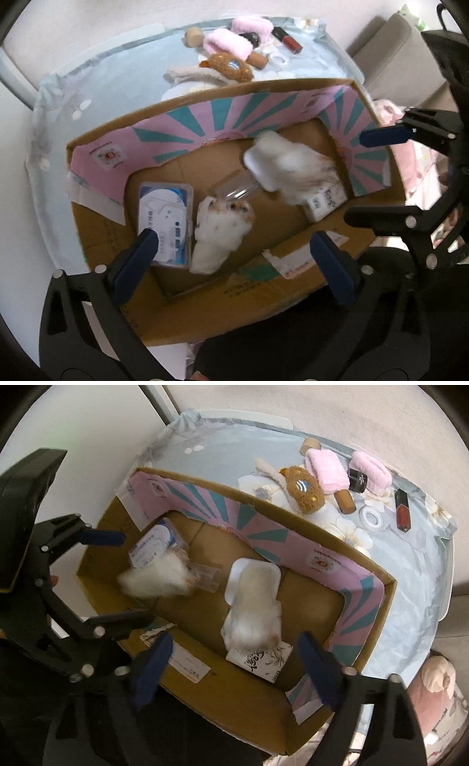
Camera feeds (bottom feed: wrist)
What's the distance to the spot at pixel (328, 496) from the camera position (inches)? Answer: 8.6 inches
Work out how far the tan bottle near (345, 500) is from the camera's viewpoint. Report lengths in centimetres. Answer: 19.7 centimetres
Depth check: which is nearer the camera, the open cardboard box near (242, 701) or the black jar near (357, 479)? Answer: the open cardboard box
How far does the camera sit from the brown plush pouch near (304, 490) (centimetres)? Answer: 19.3 centimetres
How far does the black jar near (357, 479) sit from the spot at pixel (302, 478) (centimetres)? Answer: 9.8 centimetres
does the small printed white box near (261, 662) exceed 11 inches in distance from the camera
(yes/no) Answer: no
